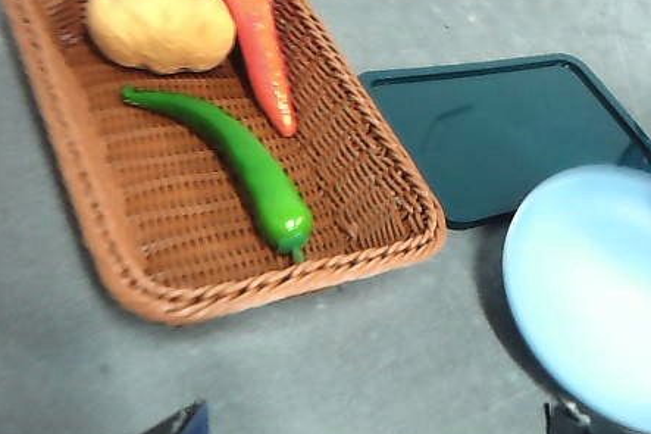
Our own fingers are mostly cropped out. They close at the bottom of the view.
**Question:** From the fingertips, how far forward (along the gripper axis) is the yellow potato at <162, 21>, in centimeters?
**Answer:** 33.6 cm.

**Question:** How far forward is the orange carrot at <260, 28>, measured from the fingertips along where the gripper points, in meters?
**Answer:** 0.370 m.

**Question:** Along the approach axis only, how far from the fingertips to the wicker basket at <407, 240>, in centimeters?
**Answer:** 24.8 cm.

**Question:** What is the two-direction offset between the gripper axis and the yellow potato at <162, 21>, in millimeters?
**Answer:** 137 mm left, 80 mm up.

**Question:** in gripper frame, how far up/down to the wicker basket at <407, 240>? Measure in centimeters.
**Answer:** 3.6 cm down.

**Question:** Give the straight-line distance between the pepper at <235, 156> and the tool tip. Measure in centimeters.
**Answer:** 30.8 cm.

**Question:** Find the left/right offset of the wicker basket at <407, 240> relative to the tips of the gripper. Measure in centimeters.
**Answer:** 1.5 cm right.

